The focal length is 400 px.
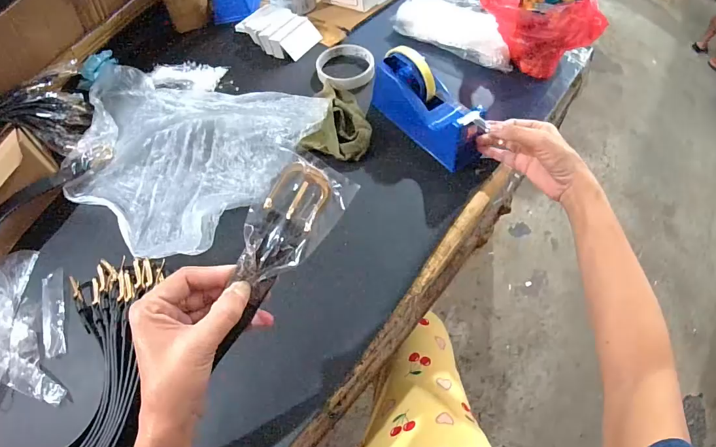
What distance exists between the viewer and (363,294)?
418 millimetres

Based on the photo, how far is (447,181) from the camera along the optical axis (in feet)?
1.570

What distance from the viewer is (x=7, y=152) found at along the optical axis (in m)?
0.407

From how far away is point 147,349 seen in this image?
23.1 centimetres

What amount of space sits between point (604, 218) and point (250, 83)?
552 millimetres

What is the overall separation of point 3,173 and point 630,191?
5.823 feet

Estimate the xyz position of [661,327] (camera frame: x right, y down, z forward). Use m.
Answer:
(0.283, 0.084, 0.283)

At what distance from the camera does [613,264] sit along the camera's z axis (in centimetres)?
33.2

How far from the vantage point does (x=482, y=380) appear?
1055 millimetres

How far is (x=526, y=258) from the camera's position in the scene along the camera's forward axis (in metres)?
1.223

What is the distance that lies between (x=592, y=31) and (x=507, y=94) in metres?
0.173

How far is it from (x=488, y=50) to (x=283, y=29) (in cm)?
31.5

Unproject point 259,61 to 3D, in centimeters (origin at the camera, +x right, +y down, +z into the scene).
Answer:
(-16.2, -27.8, 62.5)

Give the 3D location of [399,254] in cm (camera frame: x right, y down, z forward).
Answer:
(4.6, 3.4, 43.5)

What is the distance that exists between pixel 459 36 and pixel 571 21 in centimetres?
18.5

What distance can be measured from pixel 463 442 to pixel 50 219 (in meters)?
0.659

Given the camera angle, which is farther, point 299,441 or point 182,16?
point 182,16

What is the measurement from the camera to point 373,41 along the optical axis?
61.4 centimetres

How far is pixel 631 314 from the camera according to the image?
30.1cm
